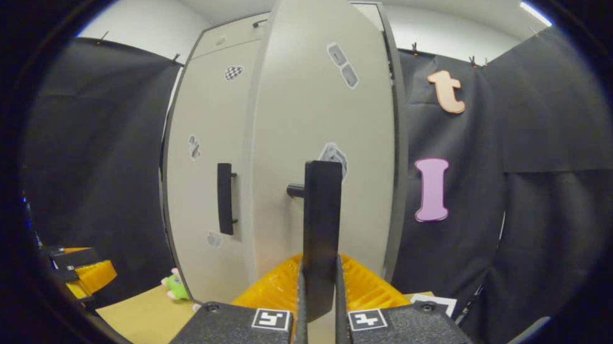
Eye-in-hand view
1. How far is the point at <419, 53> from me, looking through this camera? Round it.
Approximately 78 cm.
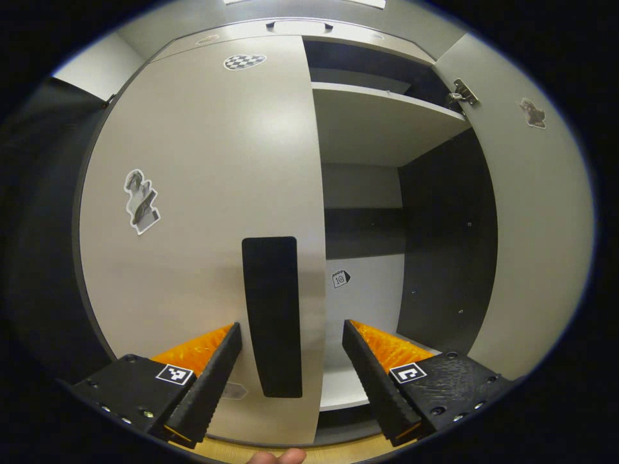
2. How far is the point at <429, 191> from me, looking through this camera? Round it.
Approximately 35 cm.
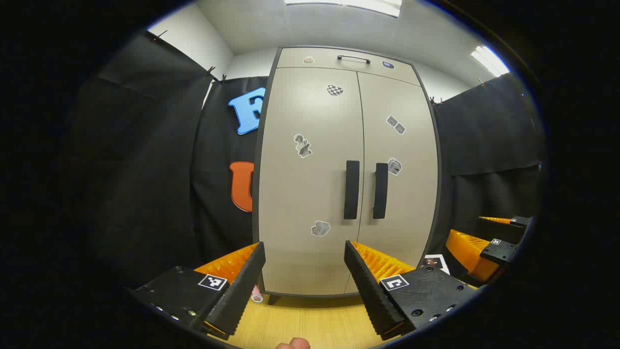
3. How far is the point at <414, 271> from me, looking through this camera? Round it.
Approximately 7 cm.
